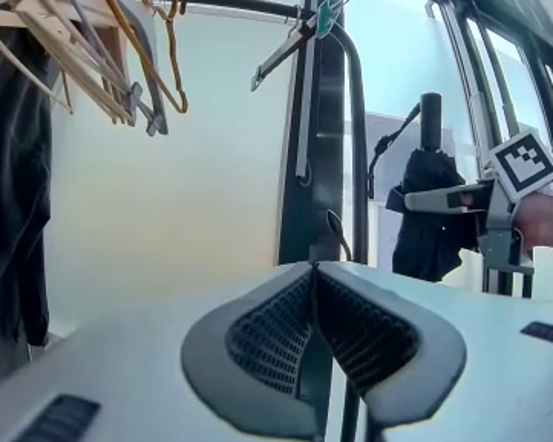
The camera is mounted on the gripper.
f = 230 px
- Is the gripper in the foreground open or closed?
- The gripper is closed, with its fingertips touching or nearly touching.
- How far is the umbrella located at (428, 242) from where the picture was taken, in cm? Round it. Answer in a sentence.
- The umbrella located at (428, 242) sits 26 centimetres from the camera.
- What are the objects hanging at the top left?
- Clothes hangers
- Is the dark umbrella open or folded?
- The dark umbrella is folded.
